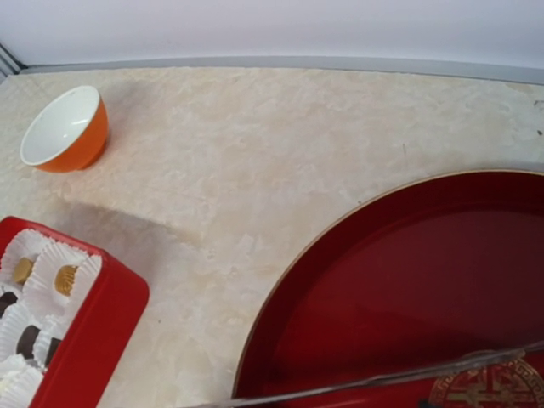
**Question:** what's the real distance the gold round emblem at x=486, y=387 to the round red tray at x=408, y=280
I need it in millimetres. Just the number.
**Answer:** 85

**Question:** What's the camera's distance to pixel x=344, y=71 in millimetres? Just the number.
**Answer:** 415

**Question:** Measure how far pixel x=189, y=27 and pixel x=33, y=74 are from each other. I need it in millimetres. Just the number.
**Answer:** 405

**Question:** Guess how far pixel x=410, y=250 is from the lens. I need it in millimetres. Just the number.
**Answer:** 289

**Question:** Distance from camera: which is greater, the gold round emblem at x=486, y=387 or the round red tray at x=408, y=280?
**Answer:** round red tray

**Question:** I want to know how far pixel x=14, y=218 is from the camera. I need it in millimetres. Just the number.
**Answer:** 396

